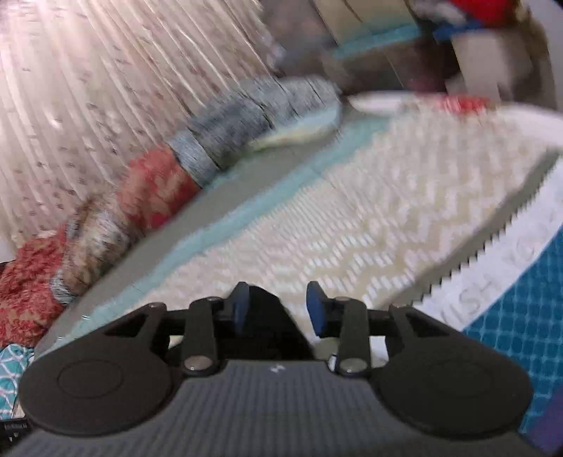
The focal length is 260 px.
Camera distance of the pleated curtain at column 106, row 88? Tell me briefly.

Depth: 1.049 m.

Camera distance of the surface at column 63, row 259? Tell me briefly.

Depth: 0.866 m.

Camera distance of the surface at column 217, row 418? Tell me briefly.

Depth: 0.039 m.

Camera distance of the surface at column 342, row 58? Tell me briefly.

Depth: 0.676 m.

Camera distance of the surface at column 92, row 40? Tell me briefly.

Depth: 0.904 m.

